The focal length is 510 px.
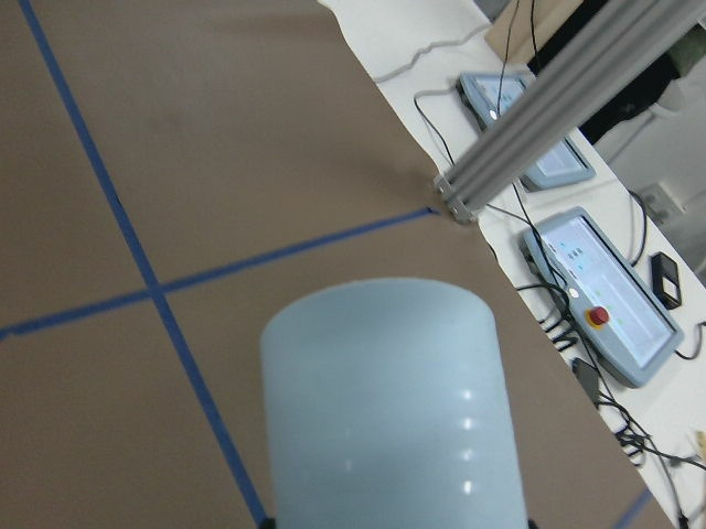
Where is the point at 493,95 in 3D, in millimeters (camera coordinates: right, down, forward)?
(283, -341, 1037)

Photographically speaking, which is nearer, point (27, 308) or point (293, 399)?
point (293, 399)

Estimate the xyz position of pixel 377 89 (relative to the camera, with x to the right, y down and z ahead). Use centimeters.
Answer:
(3.3, -24.4, 71.8)

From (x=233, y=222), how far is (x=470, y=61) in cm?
85.8

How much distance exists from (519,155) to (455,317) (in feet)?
1.529

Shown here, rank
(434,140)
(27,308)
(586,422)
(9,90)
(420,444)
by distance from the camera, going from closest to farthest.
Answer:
(420,444)
(27,308)
(9,90)
(586,422)
(434,140)

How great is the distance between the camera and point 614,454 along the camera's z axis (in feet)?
1.855

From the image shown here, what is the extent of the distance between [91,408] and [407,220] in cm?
38.2

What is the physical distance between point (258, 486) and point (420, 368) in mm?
304

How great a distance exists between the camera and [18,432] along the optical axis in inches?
12.88

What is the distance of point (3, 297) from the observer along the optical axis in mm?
364

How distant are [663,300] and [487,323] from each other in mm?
989

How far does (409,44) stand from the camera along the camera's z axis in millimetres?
1052

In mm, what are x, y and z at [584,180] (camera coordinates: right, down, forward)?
(469, -168, 1040)

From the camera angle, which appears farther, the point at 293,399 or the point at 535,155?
the point at 535,155

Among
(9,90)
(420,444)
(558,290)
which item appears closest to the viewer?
(420,444)

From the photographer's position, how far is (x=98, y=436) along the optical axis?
0.347m

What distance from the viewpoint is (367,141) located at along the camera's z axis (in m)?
0.647

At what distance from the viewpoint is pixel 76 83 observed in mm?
489

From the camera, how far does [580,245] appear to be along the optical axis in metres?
0.895

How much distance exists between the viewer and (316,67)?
677mm

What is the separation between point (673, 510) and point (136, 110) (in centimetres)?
85.1

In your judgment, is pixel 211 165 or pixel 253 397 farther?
pixel 211 165
